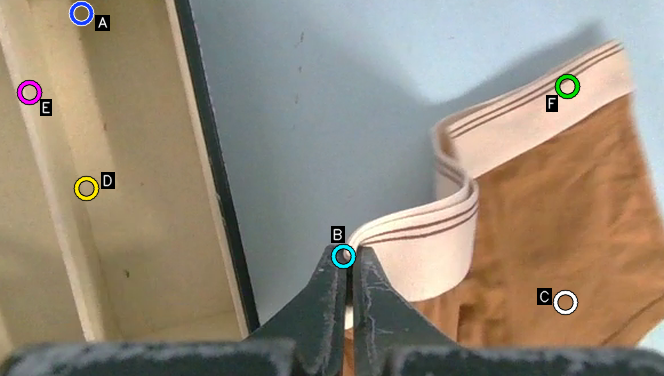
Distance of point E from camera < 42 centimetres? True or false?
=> true
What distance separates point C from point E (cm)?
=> 30 centimetres
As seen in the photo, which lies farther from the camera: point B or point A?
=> point A
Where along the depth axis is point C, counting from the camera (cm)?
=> 29 centimetres
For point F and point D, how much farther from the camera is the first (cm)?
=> 6 centimetres
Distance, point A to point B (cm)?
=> 17 centimetres
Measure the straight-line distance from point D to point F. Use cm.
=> 27 centimetres
